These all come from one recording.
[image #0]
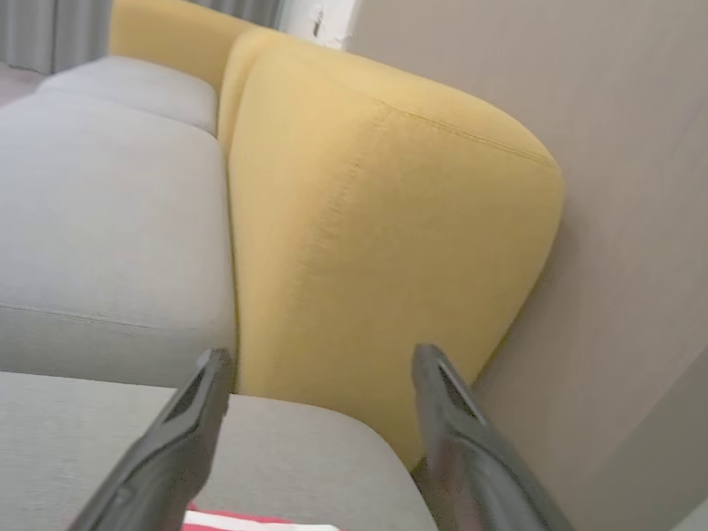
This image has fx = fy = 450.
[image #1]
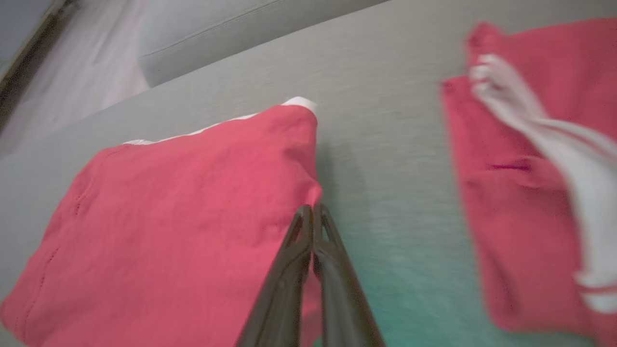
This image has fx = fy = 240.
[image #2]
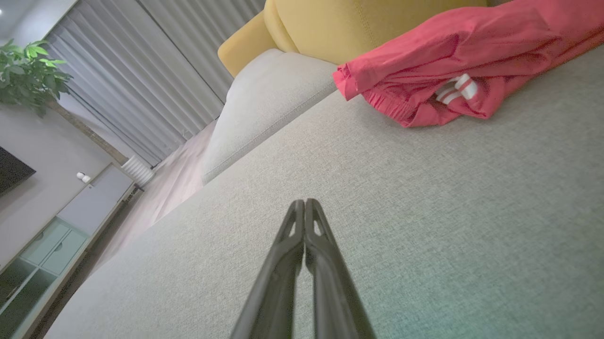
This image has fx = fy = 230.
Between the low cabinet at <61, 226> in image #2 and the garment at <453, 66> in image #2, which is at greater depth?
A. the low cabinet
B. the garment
A. the low cabinet
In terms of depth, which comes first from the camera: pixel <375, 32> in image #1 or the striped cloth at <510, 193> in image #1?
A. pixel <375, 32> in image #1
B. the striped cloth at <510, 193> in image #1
B. the striped cloth at <510, 193> in image #1
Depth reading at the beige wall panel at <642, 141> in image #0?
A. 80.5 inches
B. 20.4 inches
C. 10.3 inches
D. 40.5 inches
B. 20.4 inches
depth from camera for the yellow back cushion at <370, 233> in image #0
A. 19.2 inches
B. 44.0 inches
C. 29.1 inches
A. 19.2 inches
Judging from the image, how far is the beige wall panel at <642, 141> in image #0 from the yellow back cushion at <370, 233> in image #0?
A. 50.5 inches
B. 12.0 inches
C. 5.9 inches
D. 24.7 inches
B. 12.0 inches
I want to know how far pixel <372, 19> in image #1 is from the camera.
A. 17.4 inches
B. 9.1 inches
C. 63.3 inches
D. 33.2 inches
B. 9.1 inches
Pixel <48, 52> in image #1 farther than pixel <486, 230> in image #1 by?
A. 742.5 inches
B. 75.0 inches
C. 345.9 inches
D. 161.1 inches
B. 75.0 inches
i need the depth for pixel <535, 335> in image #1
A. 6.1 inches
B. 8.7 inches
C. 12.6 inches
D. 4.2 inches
D. 4.2 inches
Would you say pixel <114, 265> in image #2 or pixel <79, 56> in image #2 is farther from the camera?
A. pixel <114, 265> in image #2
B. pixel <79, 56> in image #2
B. pixel <79, 56> in image #2
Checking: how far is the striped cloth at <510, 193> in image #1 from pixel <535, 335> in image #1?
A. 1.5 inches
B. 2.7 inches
B. 2.7 inches
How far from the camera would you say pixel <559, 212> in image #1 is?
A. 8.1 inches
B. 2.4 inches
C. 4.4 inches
C. 4.4 inches
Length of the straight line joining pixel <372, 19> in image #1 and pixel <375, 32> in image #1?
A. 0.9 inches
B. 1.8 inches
A. 0.9 inches
